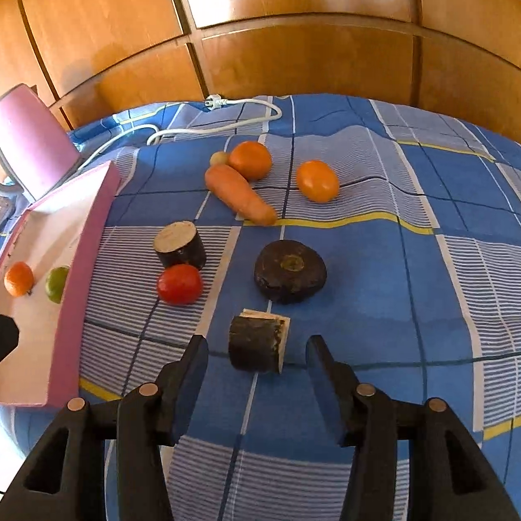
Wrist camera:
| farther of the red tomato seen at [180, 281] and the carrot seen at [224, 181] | carrot |
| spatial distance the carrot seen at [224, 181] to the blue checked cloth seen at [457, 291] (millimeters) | 203 |
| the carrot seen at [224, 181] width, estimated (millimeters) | 24 |
